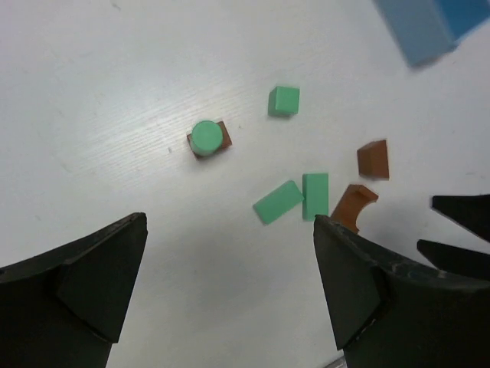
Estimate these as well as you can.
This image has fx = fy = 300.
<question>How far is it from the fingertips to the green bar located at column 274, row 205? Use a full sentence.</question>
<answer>Measured at the fingertips, my distance to the green bar located at column 274, row 205 is 226mm.</answer>
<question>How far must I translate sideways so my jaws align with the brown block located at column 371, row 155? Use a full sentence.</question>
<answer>The lateral offset of the brown block located at column 371, row 155 from the gripper fingertips is 169mm to the right.</answer>
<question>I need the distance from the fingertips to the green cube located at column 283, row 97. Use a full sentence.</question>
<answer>The gap between the jaw tips and the green cube located at column 283, row 97 is about 240mm.</answer>
